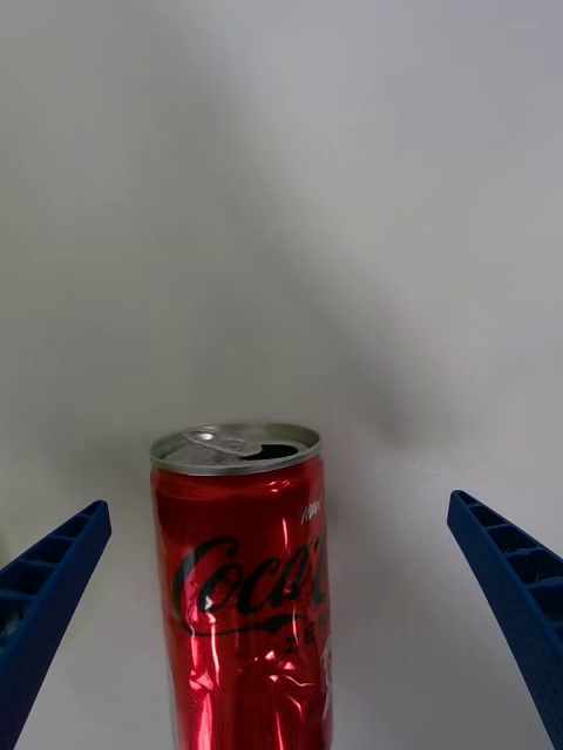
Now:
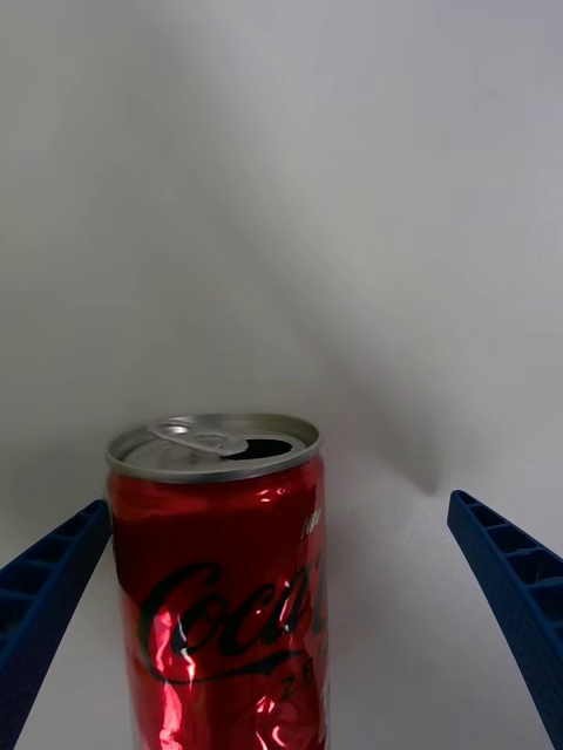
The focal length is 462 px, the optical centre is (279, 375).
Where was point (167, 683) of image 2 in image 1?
[194, 635]
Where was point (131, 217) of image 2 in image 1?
[171, 261]
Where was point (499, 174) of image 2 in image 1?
[480, 219]
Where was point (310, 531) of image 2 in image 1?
[309, 518]
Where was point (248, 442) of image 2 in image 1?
[261, 446]
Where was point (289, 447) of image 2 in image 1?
[294, 450]
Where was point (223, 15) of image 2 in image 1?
[246, 99]
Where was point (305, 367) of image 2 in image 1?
[314, 384]
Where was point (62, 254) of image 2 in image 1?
[115, 292]
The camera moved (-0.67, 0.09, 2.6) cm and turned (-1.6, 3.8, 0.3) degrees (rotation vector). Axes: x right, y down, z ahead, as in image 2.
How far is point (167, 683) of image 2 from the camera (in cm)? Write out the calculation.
Match in image 1: (194, 635)
Lens distortion: small
Corrected for the turn = (194, 635) rotated by (1.6, -3.8, -0.3) degrees = (165, 622)
Shift in y = 622 - 683 = -61 px
Pixels from centre = 622 - 375 = 247 px
Depth = (focal length * move down - pixels from centre * move ahead) / shift = (462 * 0.09 - 247 * 2.6) / (-61) = (41.58 - 642.2) / (-61) = -600.62 / (-61) = 9.8 cm
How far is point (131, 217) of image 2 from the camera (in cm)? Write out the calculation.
Match in image 1: (171, 261)
Lens distortion: small
Corrected for the turn = (171, 261) rotated by (1.6, -3.8, -0.3) degrees = (137, 246)
Shift in y = 246 - 217 = 29 px
Pixels from centre = 246 - 375 = -129 px
Depth = (focal length * move down - pixels from centre * move ahead) / shift = (462 * 0.09 - (-129) * 2.6) / 29 = (41.58 - (-335.4)) / 29 = 376.98 / 29 = 13.0 cm
